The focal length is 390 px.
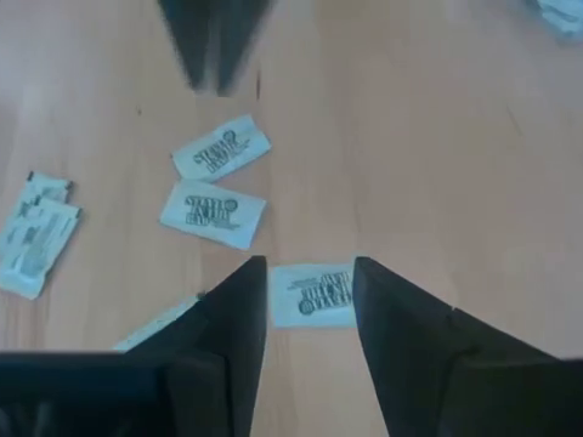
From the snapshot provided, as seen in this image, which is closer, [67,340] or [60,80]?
[67,340]

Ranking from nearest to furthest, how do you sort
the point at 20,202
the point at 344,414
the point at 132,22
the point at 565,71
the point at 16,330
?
the point at 344,414 → the point at 16,330 → the point at 20,202 → the point at 565,71 → the point at 132,22

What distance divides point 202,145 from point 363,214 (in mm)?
118

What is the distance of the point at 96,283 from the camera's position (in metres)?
0.23

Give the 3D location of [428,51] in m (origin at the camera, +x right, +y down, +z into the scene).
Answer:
(0.099, -0.122, 0.292)

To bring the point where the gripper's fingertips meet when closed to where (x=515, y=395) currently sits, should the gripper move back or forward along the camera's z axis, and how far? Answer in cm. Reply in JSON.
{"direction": "back", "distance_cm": 6.0}

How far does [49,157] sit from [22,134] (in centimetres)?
3.4

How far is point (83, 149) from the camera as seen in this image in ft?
0.89

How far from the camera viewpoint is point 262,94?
0.28m

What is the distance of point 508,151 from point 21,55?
1.238 feet

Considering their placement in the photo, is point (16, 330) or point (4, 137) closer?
point (16, 330)

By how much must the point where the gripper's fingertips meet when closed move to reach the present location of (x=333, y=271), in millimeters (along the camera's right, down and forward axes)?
(19, 12, 120)

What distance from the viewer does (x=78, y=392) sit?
0.03 metres

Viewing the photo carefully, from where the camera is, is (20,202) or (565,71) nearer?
(20,202)

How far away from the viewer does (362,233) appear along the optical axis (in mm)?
239

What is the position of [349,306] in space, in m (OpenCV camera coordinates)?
(0.032, 0.049, 0.221)

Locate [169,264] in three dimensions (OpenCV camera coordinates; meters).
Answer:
(-0.074, 0.028, 0.236)

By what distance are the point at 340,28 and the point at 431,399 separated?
296mm

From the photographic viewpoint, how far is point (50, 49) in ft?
1.03

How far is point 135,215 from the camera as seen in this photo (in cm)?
25.0

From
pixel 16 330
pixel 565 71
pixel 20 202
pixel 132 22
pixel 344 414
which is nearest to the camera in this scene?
pixel 344 414

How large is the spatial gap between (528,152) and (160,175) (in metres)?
0.24

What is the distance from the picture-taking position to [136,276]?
0.766 feet

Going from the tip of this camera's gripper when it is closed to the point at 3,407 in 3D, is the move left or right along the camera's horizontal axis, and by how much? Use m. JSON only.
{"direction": "left", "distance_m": 0.030}

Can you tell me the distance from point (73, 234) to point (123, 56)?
0.498ft

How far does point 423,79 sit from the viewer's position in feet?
0.93

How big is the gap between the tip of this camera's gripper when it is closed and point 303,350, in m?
0.12
